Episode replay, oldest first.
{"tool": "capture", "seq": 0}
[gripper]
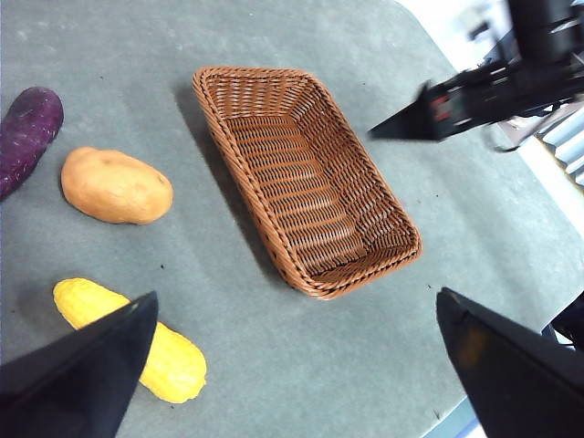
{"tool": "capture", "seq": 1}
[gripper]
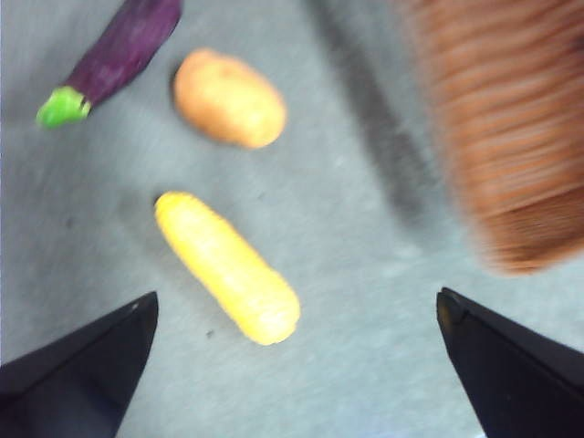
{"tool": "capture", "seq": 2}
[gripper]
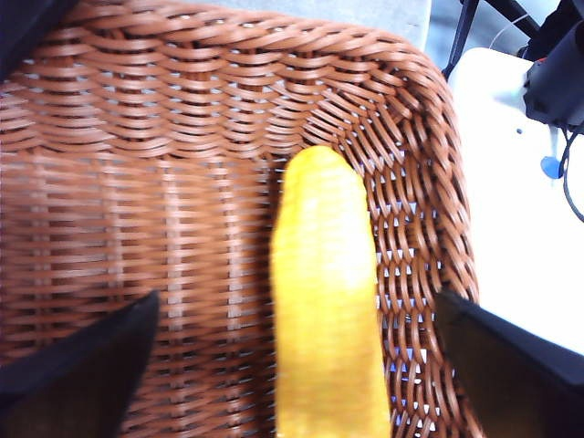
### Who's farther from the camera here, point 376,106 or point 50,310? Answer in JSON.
{"result": "point 376,106"}

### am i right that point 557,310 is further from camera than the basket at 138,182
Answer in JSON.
{"result": true}

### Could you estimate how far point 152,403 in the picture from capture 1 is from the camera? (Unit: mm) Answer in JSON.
{"result_mm": 277}

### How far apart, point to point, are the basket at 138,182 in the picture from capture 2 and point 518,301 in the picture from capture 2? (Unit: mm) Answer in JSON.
{"result_mm": 253}

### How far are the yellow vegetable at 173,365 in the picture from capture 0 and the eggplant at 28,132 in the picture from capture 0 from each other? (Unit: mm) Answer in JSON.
{"result_mm": 238}

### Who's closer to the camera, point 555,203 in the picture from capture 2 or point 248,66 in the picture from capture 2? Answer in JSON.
{"result": "point 248,66 in the picture from capture 2"}

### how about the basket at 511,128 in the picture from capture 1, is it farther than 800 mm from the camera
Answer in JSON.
{"result": false}

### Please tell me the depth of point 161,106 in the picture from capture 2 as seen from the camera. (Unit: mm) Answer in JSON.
{"result_mm": 194}

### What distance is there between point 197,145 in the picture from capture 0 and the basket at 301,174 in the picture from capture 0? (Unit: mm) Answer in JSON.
{"result_mm": 134}

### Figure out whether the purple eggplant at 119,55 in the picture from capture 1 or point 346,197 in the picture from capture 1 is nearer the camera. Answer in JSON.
{"result": "purple eggplant at 119,55 in the picture from capture 1"}

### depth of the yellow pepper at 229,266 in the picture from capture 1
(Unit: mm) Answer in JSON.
{"result_mm": 288}

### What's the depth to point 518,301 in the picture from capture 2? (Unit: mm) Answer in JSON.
{"result_mm": 284}

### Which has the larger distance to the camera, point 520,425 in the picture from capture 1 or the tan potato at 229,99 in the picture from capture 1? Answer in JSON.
{"result": "tan potato at 229,99 in the picture from capture 1"}

